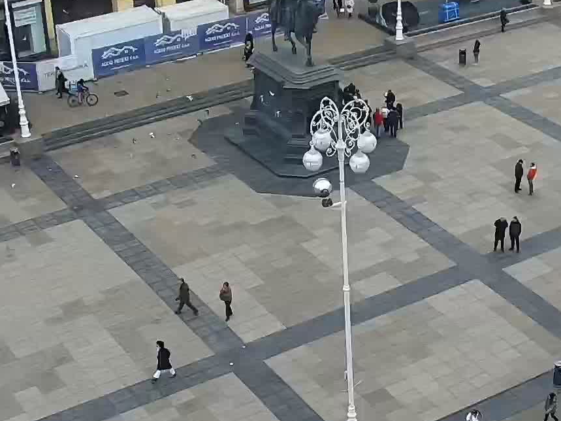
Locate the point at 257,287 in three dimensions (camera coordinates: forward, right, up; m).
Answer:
(41.93, -0.76, -2.60)

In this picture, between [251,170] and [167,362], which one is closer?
[167,362]

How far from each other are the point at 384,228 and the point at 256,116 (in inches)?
369

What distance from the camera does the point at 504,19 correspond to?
202 ft

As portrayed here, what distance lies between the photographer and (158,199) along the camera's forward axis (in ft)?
156

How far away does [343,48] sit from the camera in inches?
2351

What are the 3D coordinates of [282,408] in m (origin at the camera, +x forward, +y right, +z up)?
(36.27, 0.05, -5.77)

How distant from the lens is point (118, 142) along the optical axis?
52093 mm

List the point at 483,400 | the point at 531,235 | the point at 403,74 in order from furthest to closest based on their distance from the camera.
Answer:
the point at 403,74 → the point at 531,235 → the point at 483,400

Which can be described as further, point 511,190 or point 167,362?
point 511,190

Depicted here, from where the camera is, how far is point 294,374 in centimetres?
3760

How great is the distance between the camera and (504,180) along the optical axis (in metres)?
47.7

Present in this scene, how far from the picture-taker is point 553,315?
39.7 metres

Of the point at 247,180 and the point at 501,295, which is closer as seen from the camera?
the point at 501,295

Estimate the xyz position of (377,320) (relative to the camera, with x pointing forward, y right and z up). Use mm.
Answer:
(39929, 3133, -3557)

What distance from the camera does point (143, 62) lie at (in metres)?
58.4

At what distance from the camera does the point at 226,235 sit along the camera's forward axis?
44915mm

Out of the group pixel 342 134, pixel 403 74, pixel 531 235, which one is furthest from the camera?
pixel 403 74

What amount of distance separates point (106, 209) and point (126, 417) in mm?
12453

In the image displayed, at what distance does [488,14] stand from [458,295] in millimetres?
25750

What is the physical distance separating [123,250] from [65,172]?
22.4 ft

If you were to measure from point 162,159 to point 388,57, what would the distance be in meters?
14.0

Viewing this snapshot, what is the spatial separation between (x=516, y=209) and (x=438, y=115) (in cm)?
875
